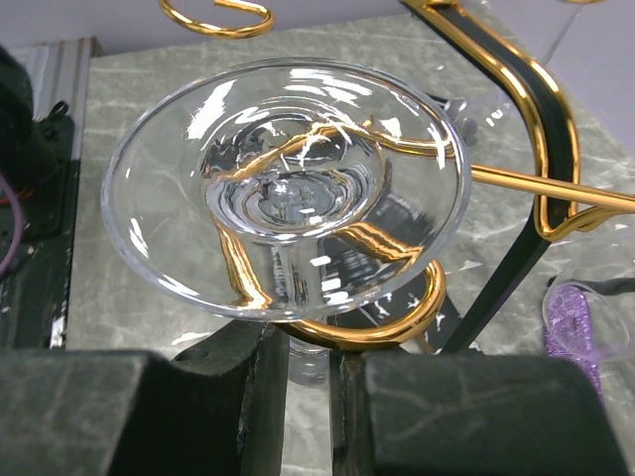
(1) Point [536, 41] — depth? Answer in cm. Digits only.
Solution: 64.3
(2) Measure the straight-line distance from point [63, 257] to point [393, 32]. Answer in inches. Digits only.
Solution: 23.8
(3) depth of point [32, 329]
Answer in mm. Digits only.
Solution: 377
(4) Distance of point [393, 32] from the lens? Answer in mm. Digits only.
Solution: 671
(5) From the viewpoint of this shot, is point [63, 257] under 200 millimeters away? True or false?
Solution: False
